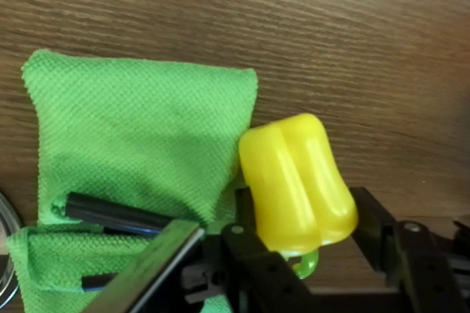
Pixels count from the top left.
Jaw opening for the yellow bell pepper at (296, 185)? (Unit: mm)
40 mm
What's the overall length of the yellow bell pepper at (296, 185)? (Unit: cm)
5.9 cm
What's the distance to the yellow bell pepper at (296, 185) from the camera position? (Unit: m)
0.150 m
